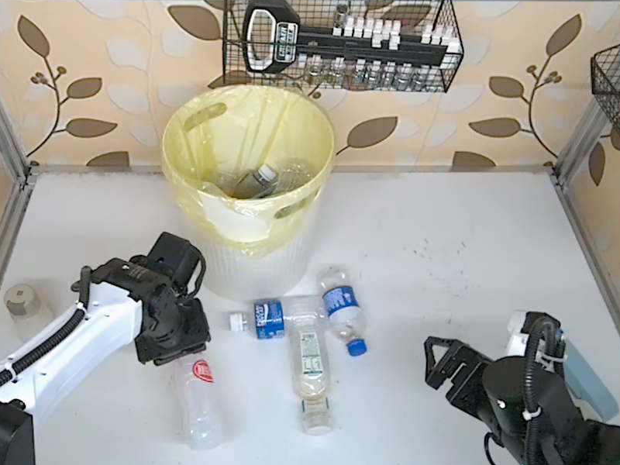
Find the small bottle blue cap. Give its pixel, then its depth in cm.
(342, 305), 95.5 cm
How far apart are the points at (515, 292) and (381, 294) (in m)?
0.243
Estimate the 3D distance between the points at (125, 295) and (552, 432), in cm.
43.5
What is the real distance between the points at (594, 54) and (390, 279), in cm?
48.1
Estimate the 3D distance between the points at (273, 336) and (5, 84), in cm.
70.6
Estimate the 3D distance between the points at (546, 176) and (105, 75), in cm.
93.3
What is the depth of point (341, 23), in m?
0.822
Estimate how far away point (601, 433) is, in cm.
55.0
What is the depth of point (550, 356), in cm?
63.0
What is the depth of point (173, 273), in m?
0.683
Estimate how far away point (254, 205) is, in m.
0.778
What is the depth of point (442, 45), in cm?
83.5
